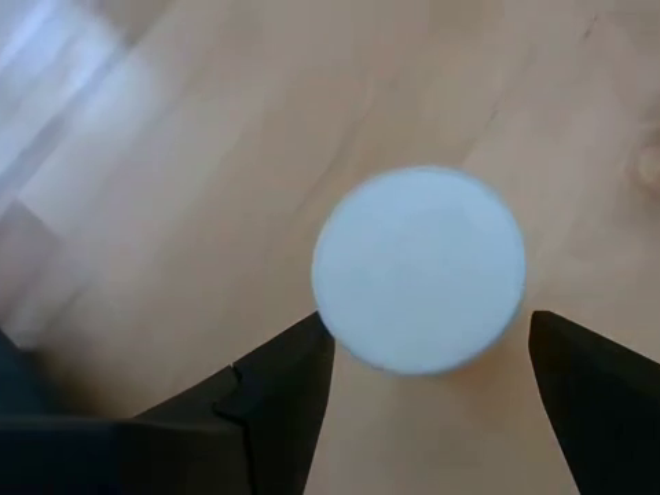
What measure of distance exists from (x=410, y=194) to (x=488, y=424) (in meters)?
0.085

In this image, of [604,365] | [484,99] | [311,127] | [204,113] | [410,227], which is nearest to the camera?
[604,365]

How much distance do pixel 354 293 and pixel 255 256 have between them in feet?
0.310

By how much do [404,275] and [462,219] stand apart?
0.016 meters

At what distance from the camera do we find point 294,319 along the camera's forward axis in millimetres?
164

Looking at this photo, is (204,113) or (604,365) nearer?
(604,365)

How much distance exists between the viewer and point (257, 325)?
0.169 metres

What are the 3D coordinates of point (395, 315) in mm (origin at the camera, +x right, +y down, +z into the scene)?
(13, 13, 87)

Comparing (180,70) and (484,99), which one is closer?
(484,99)

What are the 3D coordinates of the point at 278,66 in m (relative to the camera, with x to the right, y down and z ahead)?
(-0.022, -0.081, 0.203)

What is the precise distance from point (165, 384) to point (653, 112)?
20.2cm

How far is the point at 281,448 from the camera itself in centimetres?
7.2

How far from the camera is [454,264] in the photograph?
0.278 ft

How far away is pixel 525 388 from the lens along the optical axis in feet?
0.433

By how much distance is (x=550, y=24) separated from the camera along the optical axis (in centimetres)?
16.6

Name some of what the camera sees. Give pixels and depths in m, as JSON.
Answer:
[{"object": "white cap", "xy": [417, 270], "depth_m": 0.087}]

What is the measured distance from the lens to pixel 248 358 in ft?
0.260

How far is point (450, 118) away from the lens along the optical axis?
0.168 meters
